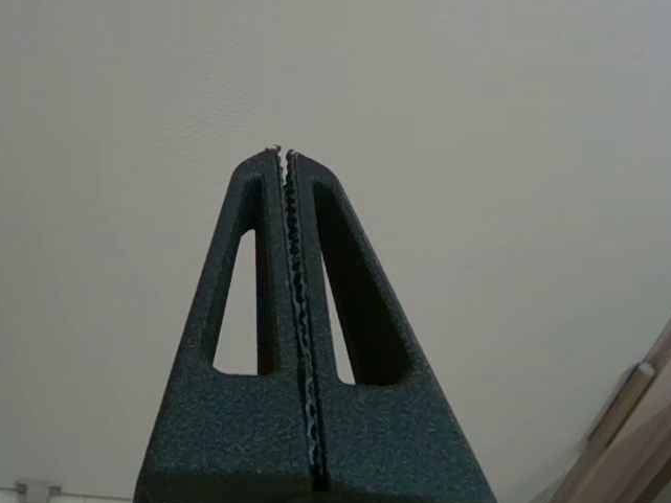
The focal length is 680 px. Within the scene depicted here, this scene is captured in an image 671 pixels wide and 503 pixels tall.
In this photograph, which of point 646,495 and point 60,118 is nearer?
point 60,118

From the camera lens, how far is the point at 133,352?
0.636 meters

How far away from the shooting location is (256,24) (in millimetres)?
438

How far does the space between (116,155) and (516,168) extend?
30.4 centimetres

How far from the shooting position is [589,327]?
646mm

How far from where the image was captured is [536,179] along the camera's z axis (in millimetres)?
535

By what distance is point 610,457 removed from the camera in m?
0.755

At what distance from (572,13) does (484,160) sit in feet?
0.388

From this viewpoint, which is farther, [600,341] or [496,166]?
[600,341]

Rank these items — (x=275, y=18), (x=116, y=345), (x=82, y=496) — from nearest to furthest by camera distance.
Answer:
(x=275, y=18), (x=116, y=345), (x=82, y=496)

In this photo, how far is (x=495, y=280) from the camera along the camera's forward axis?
60.3 centimetres

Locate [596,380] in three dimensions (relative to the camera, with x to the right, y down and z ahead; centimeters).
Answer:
(24.3, 12.1, 69.4)

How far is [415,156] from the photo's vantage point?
0.515 meters

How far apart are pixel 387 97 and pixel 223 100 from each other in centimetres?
11.7

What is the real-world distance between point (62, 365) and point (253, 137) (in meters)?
0.327

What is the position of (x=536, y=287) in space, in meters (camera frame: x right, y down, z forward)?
(0.168, 0.029, 0.609)

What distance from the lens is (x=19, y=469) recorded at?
745mm

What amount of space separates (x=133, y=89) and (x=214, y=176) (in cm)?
9.4

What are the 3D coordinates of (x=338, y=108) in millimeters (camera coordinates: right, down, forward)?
(1, -104, 484)

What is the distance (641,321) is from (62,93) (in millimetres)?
528

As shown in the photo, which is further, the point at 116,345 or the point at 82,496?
the point at 82,496

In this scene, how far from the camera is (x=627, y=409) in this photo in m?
0.703

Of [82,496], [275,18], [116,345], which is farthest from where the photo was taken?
[82,496]
